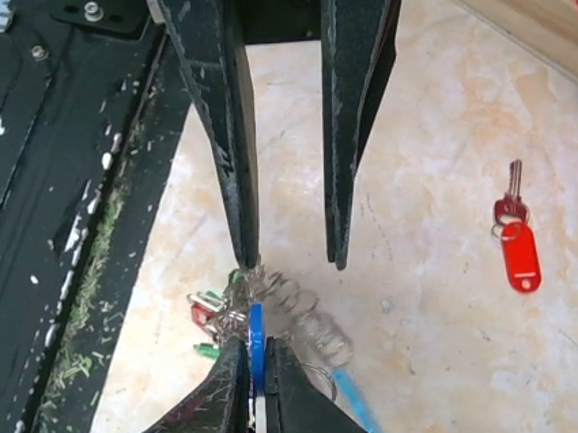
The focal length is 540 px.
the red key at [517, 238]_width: 2.2 cm
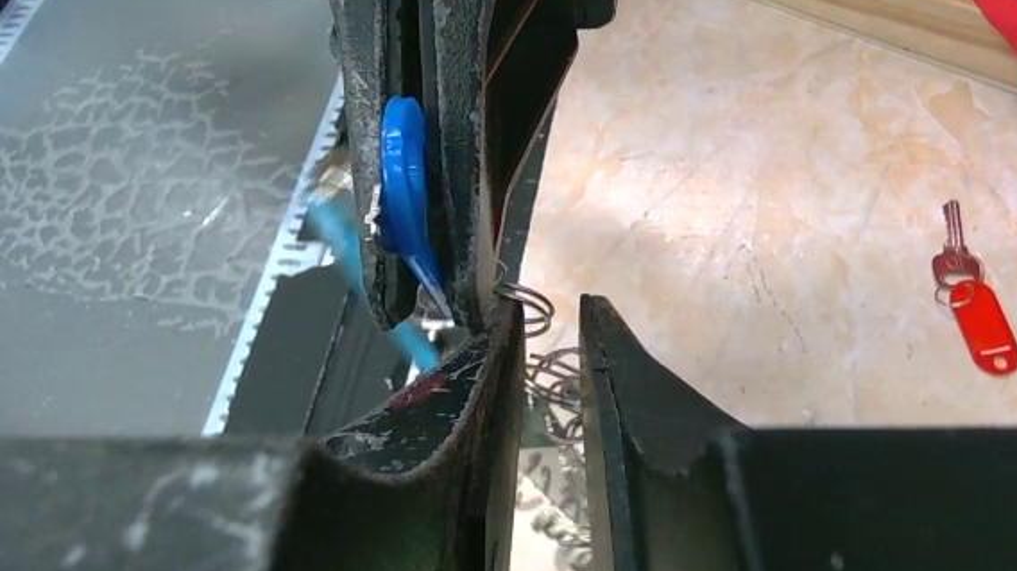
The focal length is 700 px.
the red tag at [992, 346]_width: 2.2 cm
